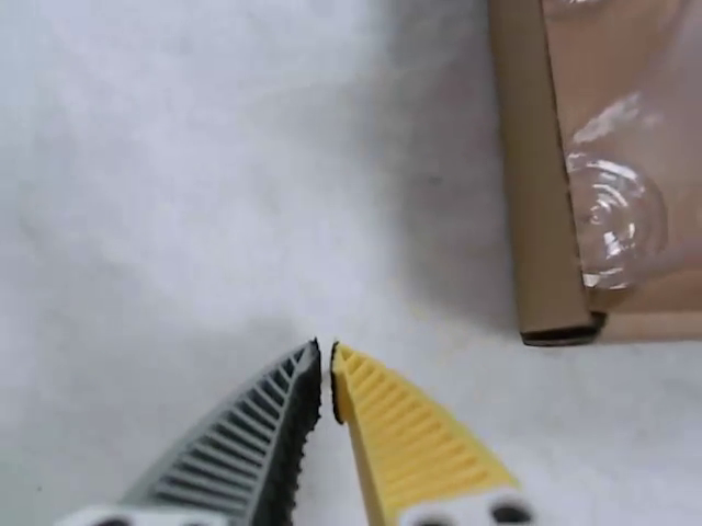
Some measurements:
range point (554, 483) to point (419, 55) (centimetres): 14.3
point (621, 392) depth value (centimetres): 15.0
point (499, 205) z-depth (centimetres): 16.0
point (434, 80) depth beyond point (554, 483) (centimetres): 2.2
